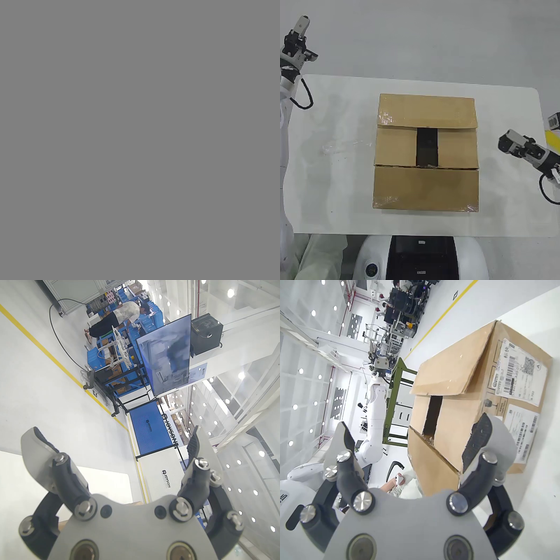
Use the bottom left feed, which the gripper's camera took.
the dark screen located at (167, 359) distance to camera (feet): 7.2
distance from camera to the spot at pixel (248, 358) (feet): 11.2
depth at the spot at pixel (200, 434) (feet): 0.4
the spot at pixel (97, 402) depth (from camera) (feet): 7.6
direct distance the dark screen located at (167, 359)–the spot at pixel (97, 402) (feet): 4.8
